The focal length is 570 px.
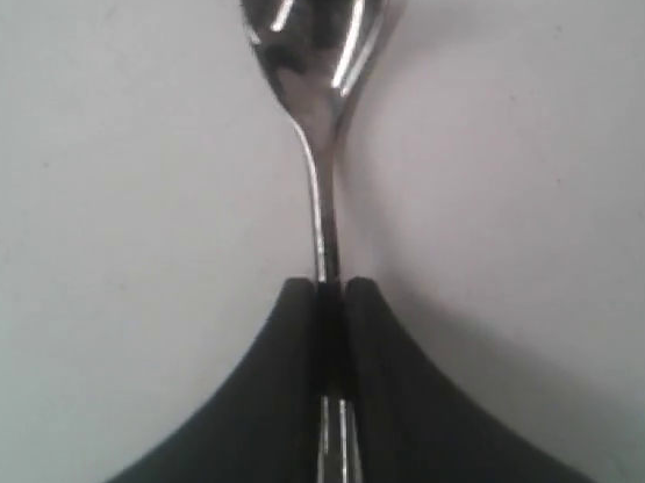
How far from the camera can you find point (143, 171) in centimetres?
12.2

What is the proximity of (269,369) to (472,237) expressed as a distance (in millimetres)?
55

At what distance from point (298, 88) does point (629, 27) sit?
0.232 ft

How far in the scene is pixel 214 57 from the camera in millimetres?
119

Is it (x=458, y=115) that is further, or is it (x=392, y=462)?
(x=458, y=115)

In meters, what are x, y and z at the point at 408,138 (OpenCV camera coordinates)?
(0.018, -0.022, 0.120)

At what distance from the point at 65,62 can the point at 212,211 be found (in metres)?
0.044

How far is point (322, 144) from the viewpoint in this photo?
117 millimetres

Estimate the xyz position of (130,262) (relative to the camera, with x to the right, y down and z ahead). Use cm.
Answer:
(-4.1, 0.4, 12.3)

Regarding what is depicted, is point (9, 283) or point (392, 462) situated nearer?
point (392, 462)

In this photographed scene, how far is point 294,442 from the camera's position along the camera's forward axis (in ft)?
0.242

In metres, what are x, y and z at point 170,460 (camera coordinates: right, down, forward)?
(-0.017, 0.025, 0.068)

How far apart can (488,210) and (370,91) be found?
36mm

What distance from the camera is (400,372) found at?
8.6 cm

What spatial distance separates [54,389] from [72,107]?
0.198ft

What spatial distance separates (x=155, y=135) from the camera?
4.76 inches

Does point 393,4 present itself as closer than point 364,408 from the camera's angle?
No

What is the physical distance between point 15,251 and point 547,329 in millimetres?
114

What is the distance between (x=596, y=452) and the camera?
0.126 metres

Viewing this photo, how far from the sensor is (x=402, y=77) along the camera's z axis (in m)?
0.120

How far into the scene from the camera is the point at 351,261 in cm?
12.3
